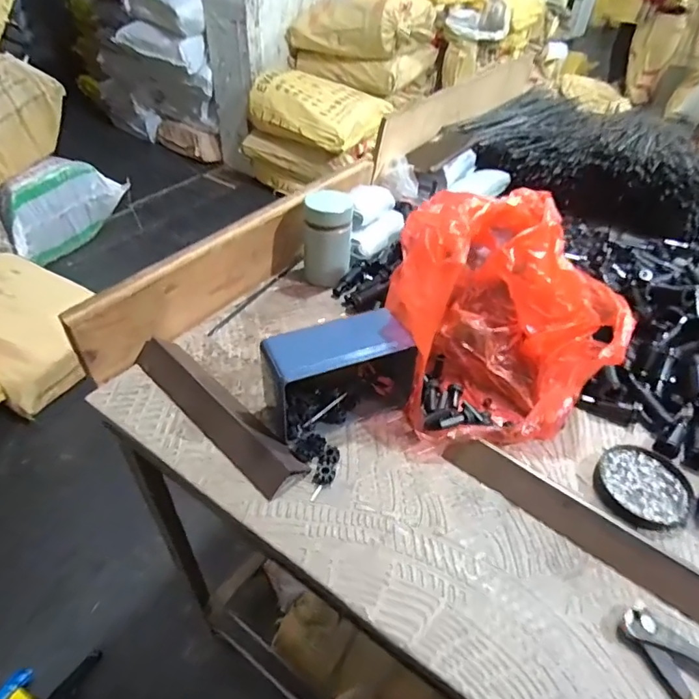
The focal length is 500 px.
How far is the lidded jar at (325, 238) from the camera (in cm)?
68.9
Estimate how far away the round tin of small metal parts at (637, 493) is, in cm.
47.6
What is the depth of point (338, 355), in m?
0.465
